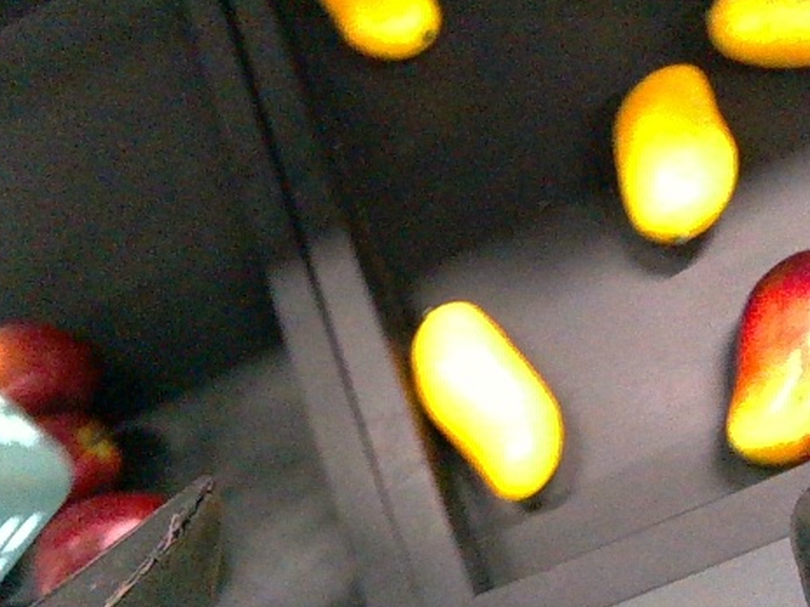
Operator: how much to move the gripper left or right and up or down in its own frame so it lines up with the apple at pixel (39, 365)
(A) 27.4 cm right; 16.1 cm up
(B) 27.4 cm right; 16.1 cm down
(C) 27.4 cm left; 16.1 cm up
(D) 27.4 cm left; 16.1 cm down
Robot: D
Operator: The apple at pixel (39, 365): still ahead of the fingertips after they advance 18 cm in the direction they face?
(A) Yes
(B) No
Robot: A
